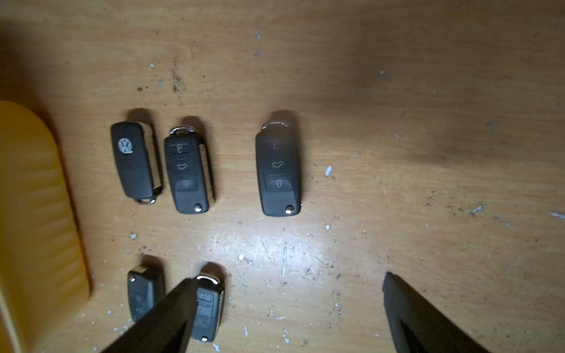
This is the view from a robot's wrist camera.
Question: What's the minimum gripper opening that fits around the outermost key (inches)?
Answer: 1.3 in

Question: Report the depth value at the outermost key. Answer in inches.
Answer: 5.7 in

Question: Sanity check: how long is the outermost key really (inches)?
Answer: 2.7 in

